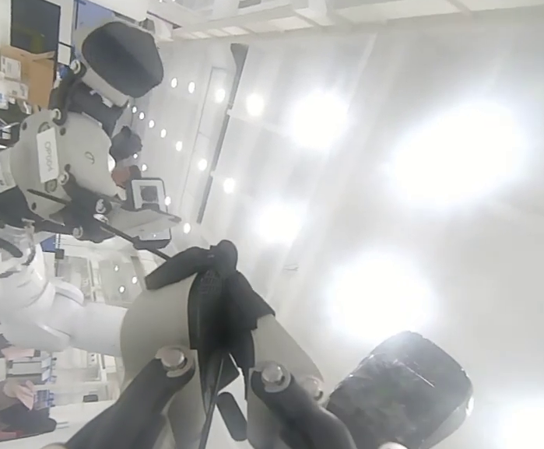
Query: How far is the point at x=457, y=0 from me, looking through this camera?
Result: about 12.5 feet
Query: Could you tell me how far apart the point at x=209, y=99 and the point at x=311, y=67 really are?
Result: about 7.5 feet
Query: The point at x=209, y=99 is how far from the camera?
Result: about 22.1 feet
Query: How far off is the point at x=412, y=202 from whoever took this picture?
Result: about 12.7 feet
Query: Length of the straight line joining the point at x=240, y=154 and the point at x=412, y=202?
Result: about 10.1 feet
Query: As seen in the photo, which lies farther from the camera: the point at x=311, y=67 or the point at x=516, y=251?
Result: the point at x=311, y=67
